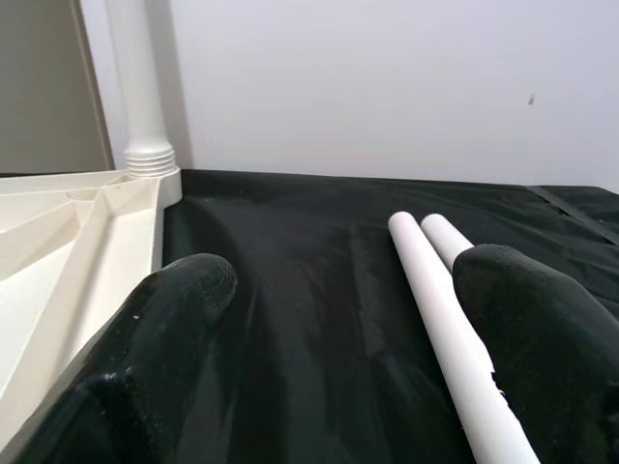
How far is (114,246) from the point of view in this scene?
0.329m

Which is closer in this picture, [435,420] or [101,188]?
[435,420]

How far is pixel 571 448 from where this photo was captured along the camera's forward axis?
0.061 metres

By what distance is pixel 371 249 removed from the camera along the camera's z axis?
1.198 ft

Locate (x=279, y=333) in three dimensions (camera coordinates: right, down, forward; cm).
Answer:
(-1.9, 6.8, 25.0)

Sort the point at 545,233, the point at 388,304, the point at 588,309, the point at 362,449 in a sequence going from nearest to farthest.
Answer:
the point at 588,309
the point at 362,449
the point at 388,304
the point at 545,233

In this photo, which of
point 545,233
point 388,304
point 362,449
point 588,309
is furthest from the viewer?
point 545,233

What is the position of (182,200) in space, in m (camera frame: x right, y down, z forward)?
(-0.146, -0.031, 0.451)

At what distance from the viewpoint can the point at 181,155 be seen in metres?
0.504

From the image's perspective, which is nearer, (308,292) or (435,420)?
(435,420)

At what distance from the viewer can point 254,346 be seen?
0.236 m

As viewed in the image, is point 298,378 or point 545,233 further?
point 545,233

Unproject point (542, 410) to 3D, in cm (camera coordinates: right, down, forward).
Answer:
(4.0, 3.1, 6.7)

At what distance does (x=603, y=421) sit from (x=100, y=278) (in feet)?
0.987

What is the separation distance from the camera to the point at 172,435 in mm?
66

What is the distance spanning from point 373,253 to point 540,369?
0.293m

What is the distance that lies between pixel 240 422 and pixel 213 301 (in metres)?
0.126

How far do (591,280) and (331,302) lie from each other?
23.0 centimetres

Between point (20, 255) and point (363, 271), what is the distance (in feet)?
0.886

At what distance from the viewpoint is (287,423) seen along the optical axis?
0.610ft

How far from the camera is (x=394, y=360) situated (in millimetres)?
229

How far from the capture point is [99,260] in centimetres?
30.3

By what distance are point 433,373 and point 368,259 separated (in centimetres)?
13.9
